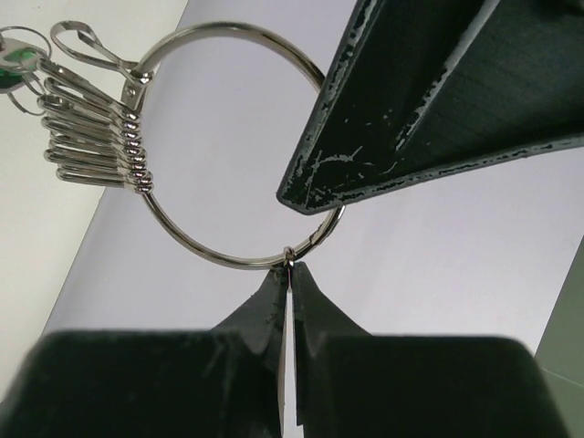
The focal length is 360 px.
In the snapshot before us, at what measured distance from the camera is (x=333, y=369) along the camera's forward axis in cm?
3.5

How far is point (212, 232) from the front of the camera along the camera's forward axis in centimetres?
71.7

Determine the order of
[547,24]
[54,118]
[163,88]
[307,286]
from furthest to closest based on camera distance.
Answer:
[163,88]
[54,118]
[307,286]
[547,24]

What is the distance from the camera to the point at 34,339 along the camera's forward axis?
0.66 metres

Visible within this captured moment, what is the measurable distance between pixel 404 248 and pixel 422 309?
0.13 m

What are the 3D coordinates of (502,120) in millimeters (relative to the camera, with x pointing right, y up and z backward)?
(53, 25, -88)

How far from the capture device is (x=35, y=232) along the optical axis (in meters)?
0.54

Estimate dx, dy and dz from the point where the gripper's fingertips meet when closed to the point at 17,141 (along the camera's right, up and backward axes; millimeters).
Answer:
(-347, 118, -294)

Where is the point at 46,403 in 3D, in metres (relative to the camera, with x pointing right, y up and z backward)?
(-0.021, -0.016, -0.030)

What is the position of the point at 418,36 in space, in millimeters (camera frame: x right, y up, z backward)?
(30, 44, -85)

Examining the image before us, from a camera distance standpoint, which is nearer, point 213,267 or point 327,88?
point 327,88

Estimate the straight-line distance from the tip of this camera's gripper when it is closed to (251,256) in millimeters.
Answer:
577

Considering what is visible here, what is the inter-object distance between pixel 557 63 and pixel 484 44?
0.056ft

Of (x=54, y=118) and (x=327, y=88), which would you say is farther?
(x=54, y=118)

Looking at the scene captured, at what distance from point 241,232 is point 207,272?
0.348ft

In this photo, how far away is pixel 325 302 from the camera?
0.10m

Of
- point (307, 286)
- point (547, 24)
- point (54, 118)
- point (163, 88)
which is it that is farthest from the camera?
point (163, 88)

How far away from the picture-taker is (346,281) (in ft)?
2.35

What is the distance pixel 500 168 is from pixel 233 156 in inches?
21.57

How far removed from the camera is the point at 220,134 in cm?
71.8

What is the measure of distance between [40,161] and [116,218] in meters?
0.23

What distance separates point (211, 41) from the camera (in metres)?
0.72

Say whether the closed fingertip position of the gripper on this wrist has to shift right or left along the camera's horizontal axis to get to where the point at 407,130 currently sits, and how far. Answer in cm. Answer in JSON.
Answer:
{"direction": "right", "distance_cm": 3.2}

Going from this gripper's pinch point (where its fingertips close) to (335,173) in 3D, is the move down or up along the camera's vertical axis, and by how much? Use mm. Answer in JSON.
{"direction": "up", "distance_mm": 32}

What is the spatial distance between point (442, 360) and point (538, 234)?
0.85m

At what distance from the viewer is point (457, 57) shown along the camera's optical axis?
8.3cm

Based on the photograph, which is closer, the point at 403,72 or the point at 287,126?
the point at 403,72
